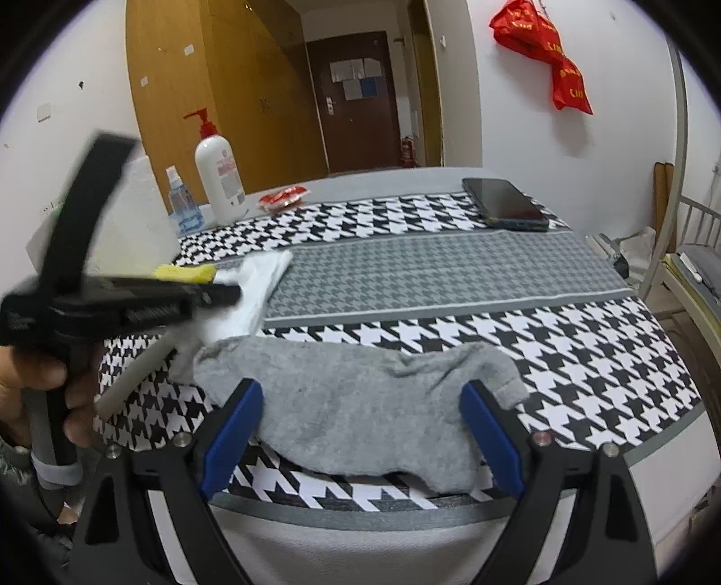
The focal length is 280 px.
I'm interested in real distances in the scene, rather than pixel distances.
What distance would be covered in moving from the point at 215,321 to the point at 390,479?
0.479 feet

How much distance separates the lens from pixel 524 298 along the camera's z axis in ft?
0.558

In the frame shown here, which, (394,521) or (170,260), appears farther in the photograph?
(170,260)

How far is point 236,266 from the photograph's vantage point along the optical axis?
265mm

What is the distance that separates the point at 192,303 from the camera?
0.125 metres

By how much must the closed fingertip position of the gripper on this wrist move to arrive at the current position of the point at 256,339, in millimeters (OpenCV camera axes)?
(-62, -17, 24)

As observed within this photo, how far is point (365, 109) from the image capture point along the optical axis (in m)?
2.899

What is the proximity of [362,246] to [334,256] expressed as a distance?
29 millimetres

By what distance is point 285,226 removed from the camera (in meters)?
0.326

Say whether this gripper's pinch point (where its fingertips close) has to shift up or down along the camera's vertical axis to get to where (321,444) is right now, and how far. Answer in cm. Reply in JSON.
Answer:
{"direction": "down", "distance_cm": 2.3}

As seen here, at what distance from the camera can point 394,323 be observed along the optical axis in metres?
0.172

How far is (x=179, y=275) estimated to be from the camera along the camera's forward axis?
0.801 feet

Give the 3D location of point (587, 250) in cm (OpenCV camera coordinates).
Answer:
(22.7, -5.6, 20.4)

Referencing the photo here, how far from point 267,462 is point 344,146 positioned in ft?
12.627

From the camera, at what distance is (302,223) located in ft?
1.050

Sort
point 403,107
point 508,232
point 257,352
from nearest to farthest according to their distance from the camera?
1. point 257,352
2. point 508,232
3. point 403,107

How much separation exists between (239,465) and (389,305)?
0.135m

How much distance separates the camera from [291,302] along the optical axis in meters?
0.204

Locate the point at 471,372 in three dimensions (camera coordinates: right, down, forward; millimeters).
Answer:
(48, 29, 112)

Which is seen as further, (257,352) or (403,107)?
(403,107)

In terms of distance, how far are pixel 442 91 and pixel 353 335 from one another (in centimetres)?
193.2

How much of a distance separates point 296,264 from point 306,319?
0.252ft

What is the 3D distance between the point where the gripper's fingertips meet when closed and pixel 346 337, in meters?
0.044

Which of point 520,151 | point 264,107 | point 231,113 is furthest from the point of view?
point 264,107

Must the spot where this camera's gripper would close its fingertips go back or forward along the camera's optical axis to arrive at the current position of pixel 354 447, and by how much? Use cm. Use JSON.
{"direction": "back", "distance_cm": 2.4}

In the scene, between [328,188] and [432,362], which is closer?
[432,362]

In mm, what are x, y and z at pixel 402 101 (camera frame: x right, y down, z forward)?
(529, -2627, 2783)
